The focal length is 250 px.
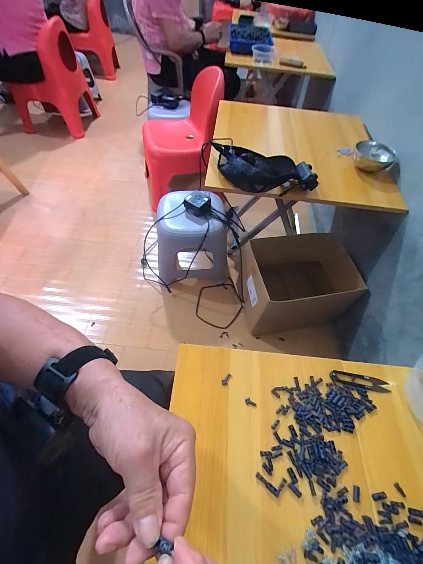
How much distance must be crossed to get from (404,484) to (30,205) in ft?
6.450

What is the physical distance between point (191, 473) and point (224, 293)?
931 mm

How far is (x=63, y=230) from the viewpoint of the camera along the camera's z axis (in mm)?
1383

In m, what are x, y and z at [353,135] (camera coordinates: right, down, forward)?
(0.604, -0.622, 1.058)

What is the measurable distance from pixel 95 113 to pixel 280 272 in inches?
87.61

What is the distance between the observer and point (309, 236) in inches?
37.55

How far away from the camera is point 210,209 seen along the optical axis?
961mm

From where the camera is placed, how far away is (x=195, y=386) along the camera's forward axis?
41.9 centimetres

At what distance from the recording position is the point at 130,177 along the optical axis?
65.71 inches

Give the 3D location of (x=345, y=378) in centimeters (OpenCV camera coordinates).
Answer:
(23.1, 16.7, 43.1)

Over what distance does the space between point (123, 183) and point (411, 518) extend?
71.49 inches

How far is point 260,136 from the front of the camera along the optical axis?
1200 millimetres

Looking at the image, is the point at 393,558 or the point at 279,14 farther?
the point at 279,14

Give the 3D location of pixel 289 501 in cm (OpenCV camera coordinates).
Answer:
(10.5, 29.7, 33.6)

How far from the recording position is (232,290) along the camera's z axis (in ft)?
3.690

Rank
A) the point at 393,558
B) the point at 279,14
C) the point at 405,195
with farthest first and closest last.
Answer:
the point at 279,14 > the point at 405,195 > the point at 393,558

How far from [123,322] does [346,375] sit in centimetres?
83.1

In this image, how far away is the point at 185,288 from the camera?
1142 mm

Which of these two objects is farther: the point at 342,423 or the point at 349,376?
the point at 349,376

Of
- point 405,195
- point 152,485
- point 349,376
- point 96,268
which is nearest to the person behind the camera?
point 152,485

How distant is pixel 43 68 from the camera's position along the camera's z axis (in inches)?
64.82

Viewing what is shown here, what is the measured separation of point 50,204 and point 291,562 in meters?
1.795

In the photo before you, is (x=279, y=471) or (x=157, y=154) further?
(x=157, y=154)
